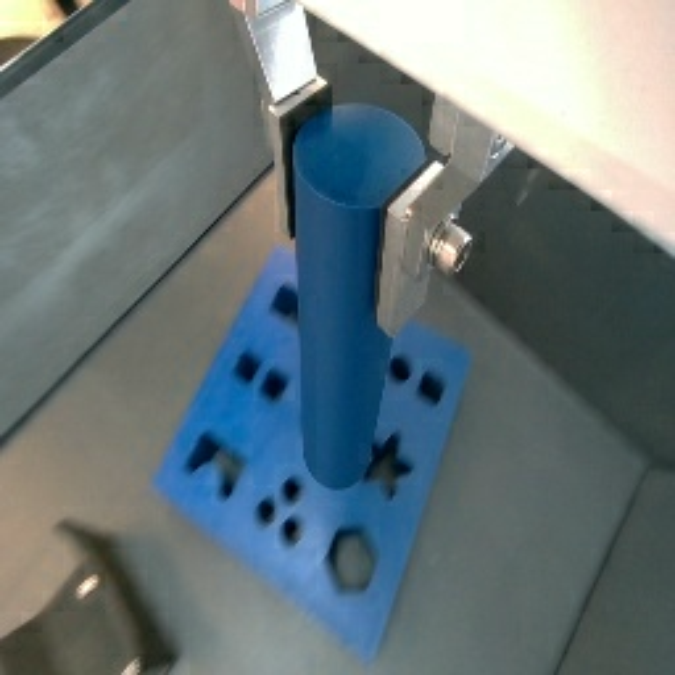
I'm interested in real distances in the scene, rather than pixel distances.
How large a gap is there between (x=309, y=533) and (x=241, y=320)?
0.18 m

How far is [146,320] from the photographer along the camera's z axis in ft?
1.63

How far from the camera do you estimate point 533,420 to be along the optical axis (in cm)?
43.1

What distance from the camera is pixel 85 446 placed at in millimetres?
448

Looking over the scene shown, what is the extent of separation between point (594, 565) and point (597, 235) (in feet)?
0.75

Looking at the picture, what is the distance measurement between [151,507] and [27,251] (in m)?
0.25

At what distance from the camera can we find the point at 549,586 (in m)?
0.38

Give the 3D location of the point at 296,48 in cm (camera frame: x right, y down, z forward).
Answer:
(-1.0, -6.7, 12.6)

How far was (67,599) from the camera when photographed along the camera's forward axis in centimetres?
39.1

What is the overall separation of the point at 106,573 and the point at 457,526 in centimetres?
32.2

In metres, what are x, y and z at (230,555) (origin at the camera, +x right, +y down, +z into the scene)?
(-0.098, 0.161, 0.403)

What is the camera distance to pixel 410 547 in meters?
0.35

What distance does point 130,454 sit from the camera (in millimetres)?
442

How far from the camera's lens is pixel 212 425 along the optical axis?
1.301ft

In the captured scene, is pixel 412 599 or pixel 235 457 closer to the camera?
pixel 412 599

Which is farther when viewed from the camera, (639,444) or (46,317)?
(46,317)

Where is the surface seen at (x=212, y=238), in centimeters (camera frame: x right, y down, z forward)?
(-15.2, -9.6, 53.1)

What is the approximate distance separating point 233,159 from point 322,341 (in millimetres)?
439

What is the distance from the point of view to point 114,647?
375mm

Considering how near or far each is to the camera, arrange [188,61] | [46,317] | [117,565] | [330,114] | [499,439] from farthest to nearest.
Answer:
[188,61]
[46,317]
[499,439]
[117,565]
[330,114]

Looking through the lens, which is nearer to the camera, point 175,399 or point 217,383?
point 217,383

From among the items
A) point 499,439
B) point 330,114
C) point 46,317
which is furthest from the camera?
point 46,317

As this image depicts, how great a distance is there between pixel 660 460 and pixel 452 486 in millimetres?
201
